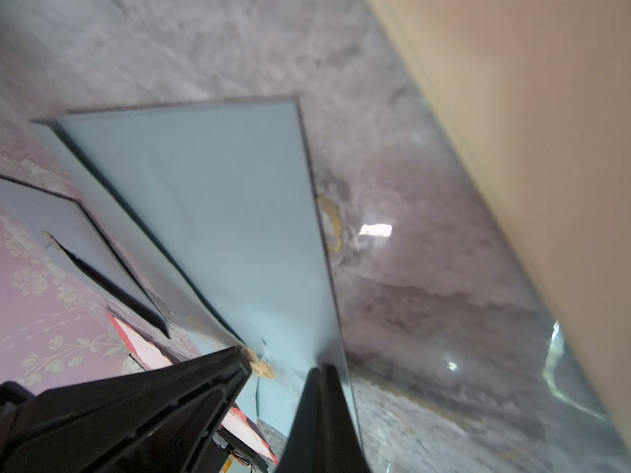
the spot at pixel column 176, row 218 depth value: 8.8cm.
the spot at pixel column 147, row 302 depth value: 18.3cm.
the spot at pixel column 148, row 312 depth value: 20.1cm.
the spot at pixel column 48, row 122 depth value: 9.8cm.
the spot at pixel column 311, row 354 depth value: 9.5cm.
